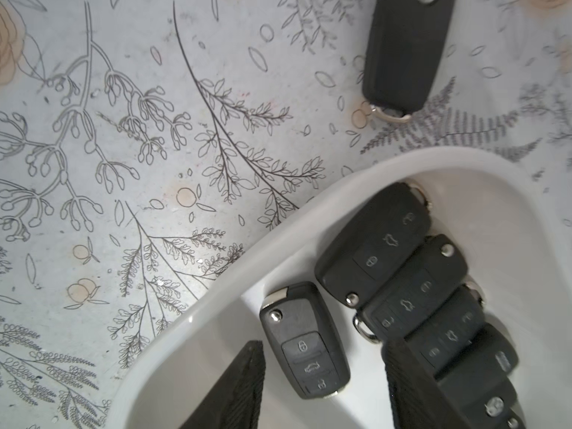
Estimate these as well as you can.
With the origin at the loose key at (408,44) and x increasing to the left in the image, is the car key at (304,340)'s x coordinate positive or negative? positive
Which half of a non-mirrored copy of this photo contains the loose key at (408,44), left or right? right
Scanning this photo from bottom to top, which of the loose key at (408,44) or the car key at (304,340) do you reach last? the loose key
